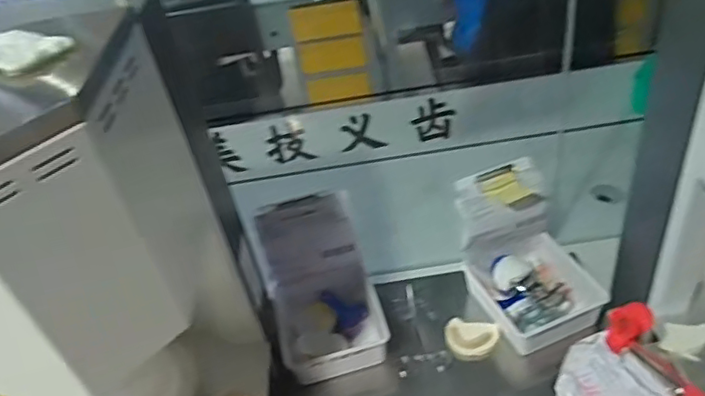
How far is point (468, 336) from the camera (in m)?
0.892
